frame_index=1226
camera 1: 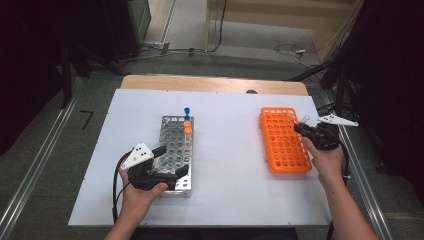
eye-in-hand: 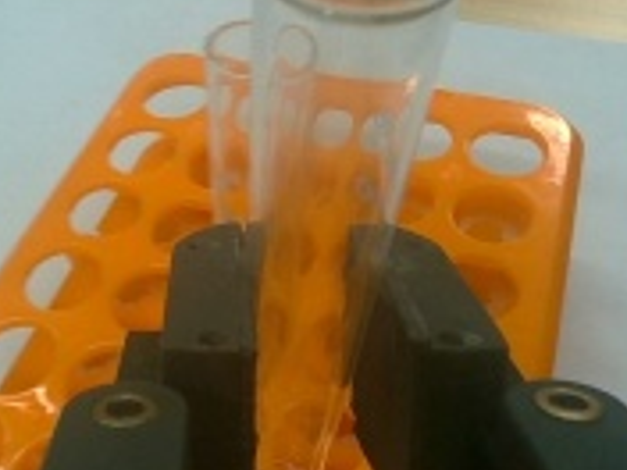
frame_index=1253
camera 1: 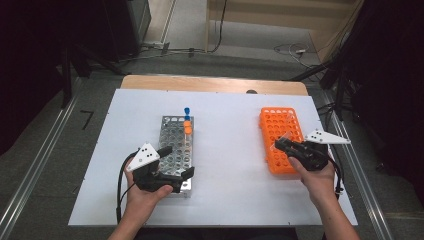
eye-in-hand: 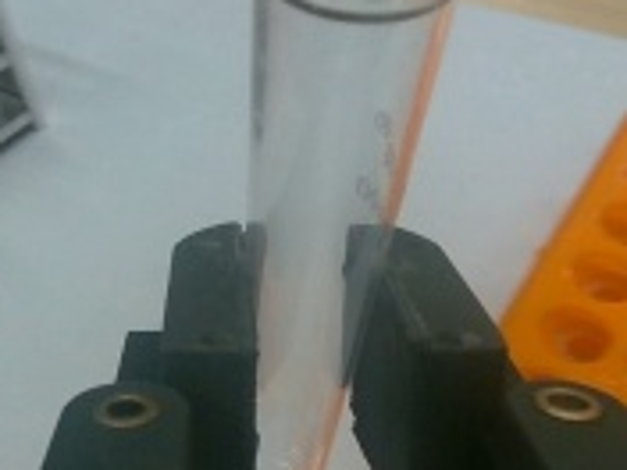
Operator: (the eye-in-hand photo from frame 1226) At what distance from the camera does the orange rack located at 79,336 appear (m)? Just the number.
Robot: 0.162
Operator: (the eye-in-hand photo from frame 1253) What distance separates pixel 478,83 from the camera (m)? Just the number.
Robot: 0.364
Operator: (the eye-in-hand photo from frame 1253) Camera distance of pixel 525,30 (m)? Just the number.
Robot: 0.393
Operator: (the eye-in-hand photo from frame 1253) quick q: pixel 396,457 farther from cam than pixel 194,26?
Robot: nope
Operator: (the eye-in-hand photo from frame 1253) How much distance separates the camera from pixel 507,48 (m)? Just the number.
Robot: 0.383
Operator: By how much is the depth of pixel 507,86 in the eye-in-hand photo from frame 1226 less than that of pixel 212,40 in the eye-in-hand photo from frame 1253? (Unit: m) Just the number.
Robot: 0.118
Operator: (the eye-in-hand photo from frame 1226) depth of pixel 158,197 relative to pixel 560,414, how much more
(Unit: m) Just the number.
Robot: 0.117
